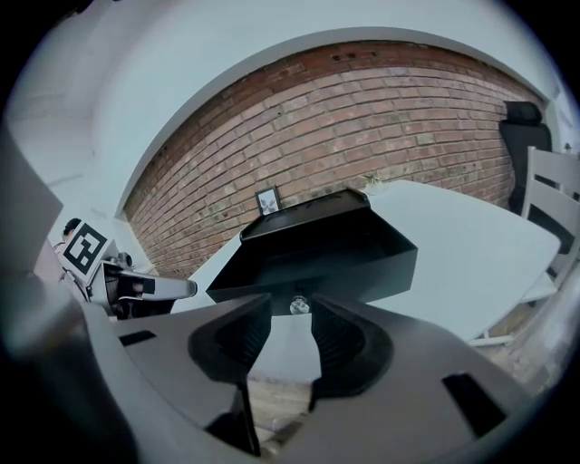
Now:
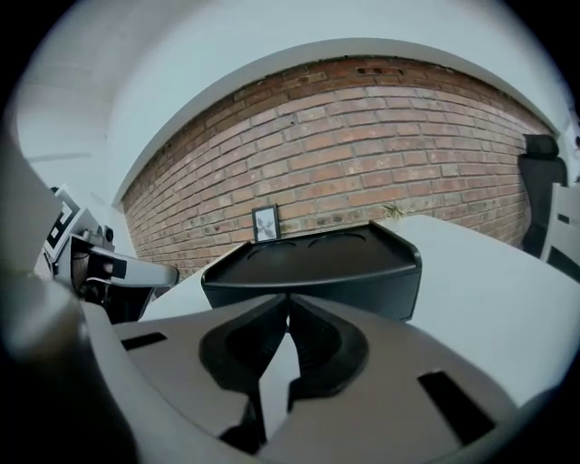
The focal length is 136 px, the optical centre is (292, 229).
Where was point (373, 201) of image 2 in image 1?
[356, 172]
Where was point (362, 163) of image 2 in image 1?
[344, 141]
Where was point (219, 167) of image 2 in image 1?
[219, 160]
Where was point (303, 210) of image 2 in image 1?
[298, 187]
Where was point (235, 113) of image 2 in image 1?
[225, 110]
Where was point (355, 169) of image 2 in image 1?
[338, 147]
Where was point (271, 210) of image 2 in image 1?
[271, 191]
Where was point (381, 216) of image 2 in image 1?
[363, 184]
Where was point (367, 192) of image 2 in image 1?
[350, 165]
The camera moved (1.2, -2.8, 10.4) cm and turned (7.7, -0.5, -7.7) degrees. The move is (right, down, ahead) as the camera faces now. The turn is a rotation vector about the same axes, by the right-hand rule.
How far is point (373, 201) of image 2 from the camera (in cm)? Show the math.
Same point in image 1: (356, 172)
Lens distortion: too large to triangulate
Depth by eye ≈ 44.9 cm
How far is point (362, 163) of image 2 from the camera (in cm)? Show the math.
Same point in image 1: (344, 141)
Lens distortion: too large to triangulate
Depth by eye ≈ 42.7 cm
